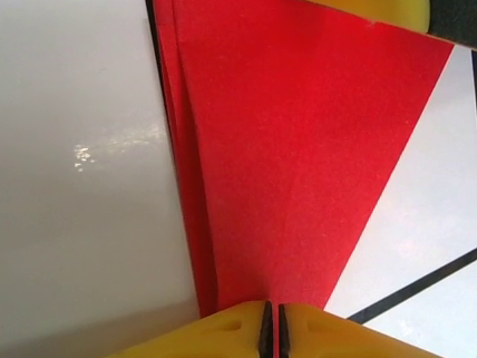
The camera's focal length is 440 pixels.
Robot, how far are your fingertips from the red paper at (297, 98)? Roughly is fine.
5cm
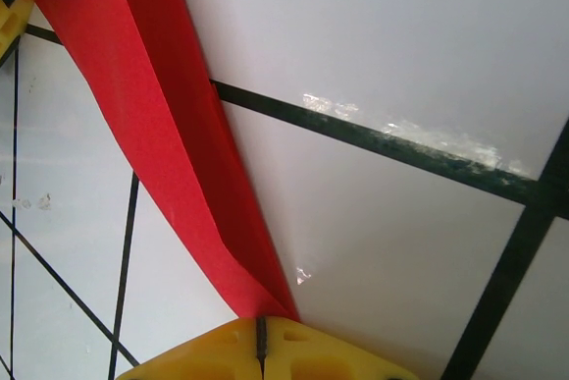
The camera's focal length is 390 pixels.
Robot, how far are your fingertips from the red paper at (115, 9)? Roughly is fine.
10cm
